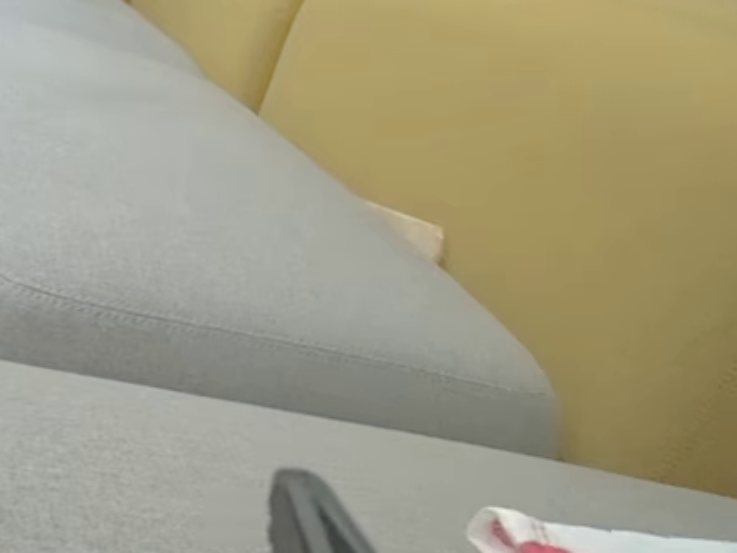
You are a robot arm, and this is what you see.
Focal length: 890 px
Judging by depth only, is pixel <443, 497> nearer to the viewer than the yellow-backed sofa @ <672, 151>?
yep
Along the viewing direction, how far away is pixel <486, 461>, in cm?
51.4 cm
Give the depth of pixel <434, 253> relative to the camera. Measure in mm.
1125 mm
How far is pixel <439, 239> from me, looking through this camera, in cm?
113.3 cm
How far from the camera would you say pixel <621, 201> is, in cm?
93.9 cm
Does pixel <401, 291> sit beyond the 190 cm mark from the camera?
nope
